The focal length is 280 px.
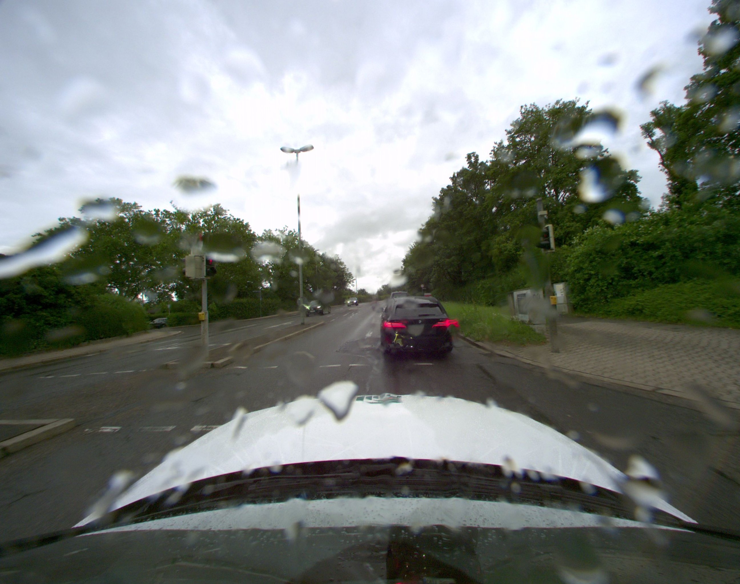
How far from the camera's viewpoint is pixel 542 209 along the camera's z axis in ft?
21.9

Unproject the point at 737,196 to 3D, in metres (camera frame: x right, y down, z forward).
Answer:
(16.03, -4.11, 12.27)

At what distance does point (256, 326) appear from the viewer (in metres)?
19.2

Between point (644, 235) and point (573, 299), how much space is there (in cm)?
337

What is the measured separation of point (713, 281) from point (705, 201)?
5.92m

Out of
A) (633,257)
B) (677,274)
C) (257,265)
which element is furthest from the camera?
(257,265)

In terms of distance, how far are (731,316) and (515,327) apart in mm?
5464

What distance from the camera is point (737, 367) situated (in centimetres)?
460

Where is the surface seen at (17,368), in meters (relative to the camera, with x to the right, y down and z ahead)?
(-11.27, 2.43, 8.72)

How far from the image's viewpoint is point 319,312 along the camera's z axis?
26941 mm

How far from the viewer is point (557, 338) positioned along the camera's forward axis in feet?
25.0

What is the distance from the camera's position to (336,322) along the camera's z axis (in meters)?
16.6

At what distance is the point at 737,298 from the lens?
7.64 m

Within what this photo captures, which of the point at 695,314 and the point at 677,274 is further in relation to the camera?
the point at 677,274

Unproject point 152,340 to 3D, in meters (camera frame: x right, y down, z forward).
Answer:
(-12.03, 2.65, 14.96)

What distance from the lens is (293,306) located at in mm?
40249

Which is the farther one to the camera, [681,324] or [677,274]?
[677,274]

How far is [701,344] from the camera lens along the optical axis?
607cm

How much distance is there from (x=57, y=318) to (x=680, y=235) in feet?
81.2

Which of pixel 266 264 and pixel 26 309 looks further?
pixel 266 264

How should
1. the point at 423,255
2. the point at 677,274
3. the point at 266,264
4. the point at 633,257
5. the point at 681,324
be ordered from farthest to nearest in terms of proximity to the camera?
the point at 266,264
the point at 423,255
the point at 633,257
the point at 677,274
the point at 681,324

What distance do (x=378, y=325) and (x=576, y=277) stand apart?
34.7 feet

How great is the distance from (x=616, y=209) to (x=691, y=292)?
1074 centimetres
